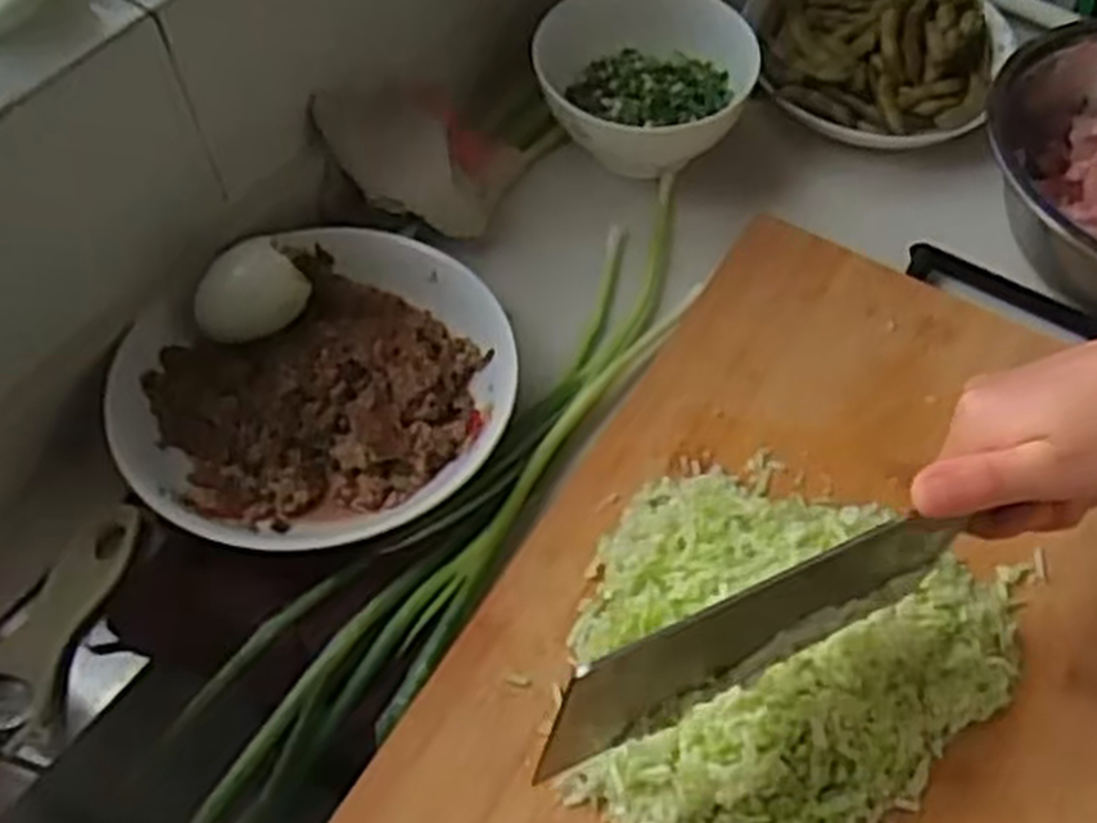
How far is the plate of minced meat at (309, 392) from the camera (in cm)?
54.1
